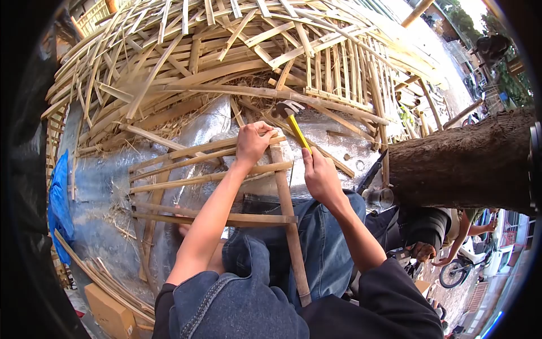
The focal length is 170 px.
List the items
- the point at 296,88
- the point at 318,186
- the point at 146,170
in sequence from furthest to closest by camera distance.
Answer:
the point at 296,88, the point at 146,170, the point at 318,186

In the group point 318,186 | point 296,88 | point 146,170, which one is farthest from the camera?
point 296,88

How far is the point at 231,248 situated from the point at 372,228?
0.457 m

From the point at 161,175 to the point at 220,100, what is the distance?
1.129 feet

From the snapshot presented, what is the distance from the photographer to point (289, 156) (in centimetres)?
48.6

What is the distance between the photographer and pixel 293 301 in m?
0.320

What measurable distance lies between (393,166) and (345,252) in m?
0.395

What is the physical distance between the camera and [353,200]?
449mm

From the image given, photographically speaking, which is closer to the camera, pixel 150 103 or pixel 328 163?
pixel 328 163

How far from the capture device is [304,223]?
1.469 feet

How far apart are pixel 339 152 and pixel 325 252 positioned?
35.8cm

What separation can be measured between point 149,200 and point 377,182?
2.757ft

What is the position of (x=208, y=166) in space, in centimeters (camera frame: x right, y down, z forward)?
(-21.9, -0.1, 52.4)

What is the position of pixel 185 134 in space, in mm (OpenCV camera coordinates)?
(-315, -112, 530)

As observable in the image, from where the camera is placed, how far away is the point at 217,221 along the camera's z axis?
32.0 centimetres

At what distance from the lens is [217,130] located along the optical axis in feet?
1.781

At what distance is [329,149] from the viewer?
1.982 ft

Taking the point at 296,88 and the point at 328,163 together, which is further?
the point at 296,88

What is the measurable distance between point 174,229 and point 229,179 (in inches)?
10.30

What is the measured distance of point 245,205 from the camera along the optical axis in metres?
0.496

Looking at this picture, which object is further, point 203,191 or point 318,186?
point 203,191

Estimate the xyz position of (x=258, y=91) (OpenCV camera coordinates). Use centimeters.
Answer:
(-5.5, -21.8, 46.6)

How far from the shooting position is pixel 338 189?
33.0 centimetres
